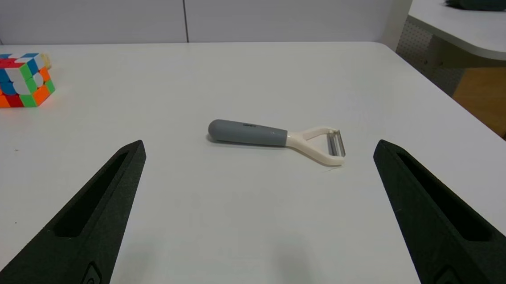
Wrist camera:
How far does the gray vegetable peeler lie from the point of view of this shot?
313 mm
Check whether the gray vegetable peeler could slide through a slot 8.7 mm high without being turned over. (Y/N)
N
